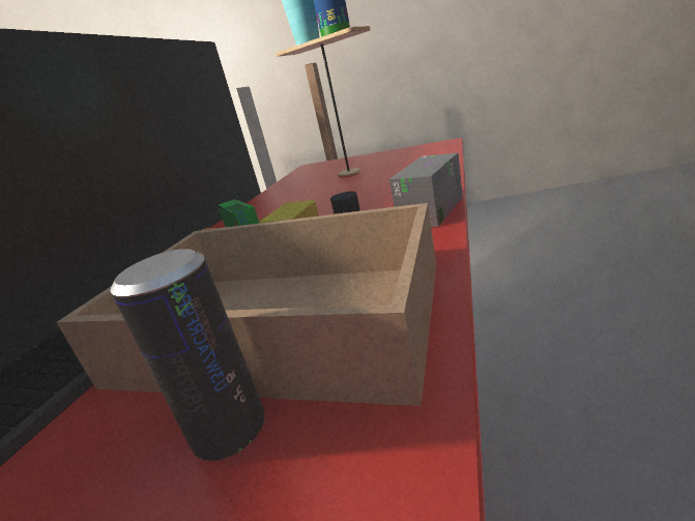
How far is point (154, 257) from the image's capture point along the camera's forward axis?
0.778 feet

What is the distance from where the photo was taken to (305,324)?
25.7 cm

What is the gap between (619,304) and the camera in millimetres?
1642

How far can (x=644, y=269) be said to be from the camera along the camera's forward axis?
1819 millimetres

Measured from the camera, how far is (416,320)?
0.28 m

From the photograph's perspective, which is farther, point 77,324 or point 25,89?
point 25,89

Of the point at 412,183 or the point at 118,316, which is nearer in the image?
the point at 118,316

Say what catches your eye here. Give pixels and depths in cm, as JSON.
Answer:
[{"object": "cup", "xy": [300, 11], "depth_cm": 79.6}, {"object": "box", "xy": [430, 184], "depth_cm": 50.8}]

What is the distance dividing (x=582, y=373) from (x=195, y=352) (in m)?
1.49

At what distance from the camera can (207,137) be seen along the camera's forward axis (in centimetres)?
106.9

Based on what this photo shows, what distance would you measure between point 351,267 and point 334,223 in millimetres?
58

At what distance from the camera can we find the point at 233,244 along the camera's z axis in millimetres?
481

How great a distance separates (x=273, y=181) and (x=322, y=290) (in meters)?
1.44

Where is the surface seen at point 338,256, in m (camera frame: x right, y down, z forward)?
(-0.012, -0.005, 0.450)

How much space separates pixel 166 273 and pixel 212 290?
0.03 metres

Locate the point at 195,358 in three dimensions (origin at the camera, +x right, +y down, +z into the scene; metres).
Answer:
(-0.088, 0.057, 0.222)

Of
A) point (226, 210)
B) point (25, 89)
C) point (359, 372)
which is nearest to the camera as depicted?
point (359, 372)

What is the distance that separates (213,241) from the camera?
48.6cm
